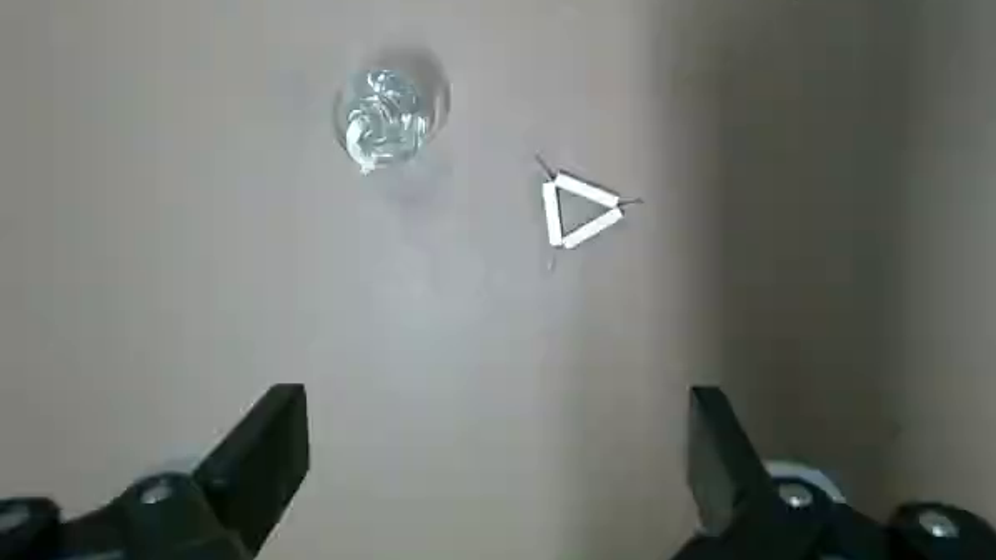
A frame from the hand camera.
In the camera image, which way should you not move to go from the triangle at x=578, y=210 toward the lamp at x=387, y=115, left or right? right
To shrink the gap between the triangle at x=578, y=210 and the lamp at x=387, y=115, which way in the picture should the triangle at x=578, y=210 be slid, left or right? left
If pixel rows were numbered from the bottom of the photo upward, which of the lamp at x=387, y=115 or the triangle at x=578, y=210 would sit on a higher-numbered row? the lamp
